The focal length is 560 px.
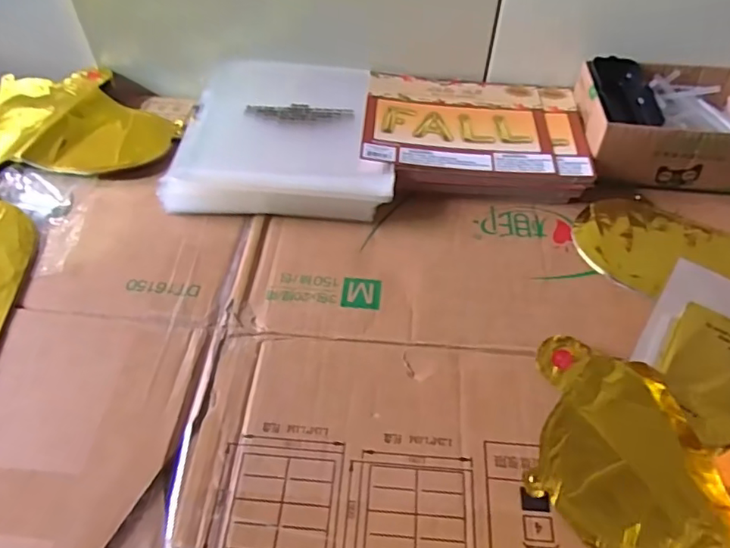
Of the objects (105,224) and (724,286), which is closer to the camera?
(724,286)

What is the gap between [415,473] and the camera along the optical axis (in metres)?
0.39

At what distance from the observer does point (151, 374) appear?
0.44 meters

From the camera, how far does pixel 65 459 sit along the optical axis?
1.281 ft

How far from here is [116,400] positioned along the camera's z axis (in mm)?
421

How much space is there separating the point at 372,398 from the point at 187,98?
0.48 meters

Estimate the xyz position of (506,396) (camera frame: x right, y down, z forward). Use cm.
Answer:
(10.8, 9.3, 42.3)

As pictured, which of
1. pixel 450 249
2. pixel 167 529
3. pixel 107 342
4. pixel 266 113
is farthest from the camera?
pixel 266 113

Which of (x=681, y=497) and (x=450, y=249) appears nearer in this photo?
(x=681, y=497)

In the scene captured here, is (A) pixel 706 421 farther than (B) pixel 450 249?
No

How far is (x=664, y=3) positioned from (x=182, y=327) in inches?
26.20

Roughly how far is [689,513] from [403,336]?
0.756 feet

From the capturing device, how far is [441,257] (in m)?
0.52

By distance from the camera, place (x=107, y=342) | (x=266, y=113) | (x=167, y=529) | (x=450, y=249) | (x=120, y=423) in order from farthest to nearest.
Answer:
(x=266, y=113)
(x=450, y=249)
(x=107, y=342)
(x=120, y=423)
(x=167, y=529)

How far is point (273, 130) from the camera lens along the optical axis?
1.979 feet

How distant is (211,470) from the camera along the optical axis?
39.1 centimetres

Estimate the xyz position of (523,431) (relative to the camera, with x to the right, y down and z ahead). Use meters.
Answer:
(0.115, 0.115, 0.405)

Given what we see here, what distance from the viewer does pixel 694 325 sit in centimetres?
45.9

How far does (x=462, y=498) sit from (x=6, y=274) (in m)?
0.43

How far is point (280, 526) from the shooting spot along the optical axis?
367mm

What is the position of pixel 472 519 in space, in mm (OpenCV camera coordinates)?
(71, 162, 369)

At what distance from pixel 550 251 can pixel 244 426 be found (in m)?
0.32

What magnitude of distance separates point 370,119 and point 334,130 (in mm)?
43
